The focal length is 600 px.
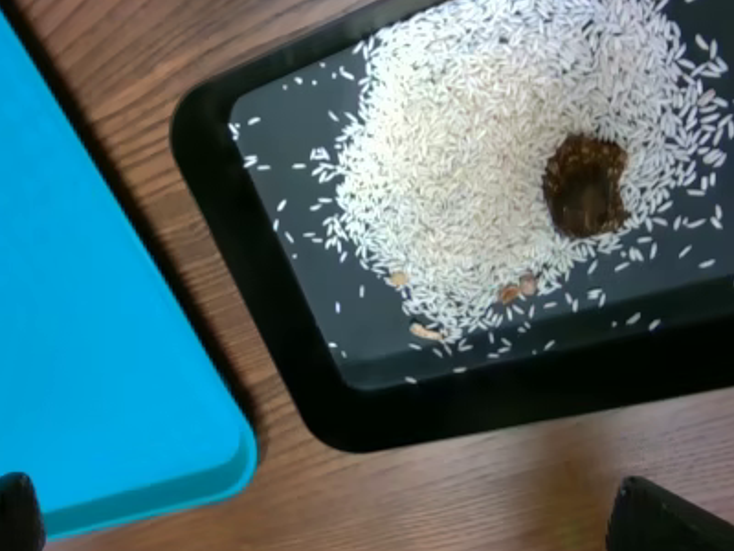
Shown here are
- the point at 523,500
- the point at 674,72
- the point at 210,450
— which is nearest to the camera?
the point at 674,72

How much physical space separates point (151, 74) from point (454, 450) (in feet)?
0.822

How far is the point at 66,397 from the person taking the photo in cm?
36.7

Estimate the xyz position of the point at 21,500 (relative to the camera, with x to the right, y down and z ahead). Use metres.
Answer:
(-0.053, 0.035, 0.086)

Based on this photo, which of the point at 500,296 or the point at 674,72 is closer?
the point at 674,72

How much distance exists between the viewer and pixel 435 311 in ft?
0.978

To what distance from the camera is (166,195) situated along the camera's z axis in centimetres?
30.0

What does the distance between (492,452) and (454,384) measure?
5.1 centimetres

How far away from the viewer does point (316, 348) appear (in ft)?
1.029

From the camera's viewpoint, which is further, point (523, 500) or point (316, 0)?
point (523, 500)

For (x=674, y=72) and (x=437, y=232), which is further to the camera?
(x=437, y=232)

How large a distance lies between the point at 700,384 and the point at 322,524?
23.2 cm

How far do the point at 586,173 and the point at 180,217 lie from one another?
193 mm

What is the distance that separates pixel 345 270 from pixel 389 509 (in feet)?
0.519

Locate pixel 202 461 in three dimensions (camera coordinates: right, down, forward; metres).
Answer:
(-0.105, 0.119, 0.370)

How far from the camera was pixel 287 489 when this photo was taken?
14.44 inches

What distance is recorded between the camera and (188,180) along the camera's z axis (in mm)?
267

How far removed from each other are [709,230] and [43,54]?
1.037 feet

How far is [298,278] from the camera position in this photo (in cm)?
30.3

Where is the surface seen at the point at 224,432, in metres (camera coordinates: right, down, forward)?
(-0.087, 0.096, 0.356)

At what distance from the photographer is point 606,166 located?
0.817 ft

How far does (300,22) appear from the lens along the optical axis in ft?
0.844

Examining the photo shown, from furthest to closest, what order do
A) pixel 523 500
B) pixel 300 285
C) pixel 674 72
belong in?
pixel 523 500 → pixel 300 285 → pixel 674 72
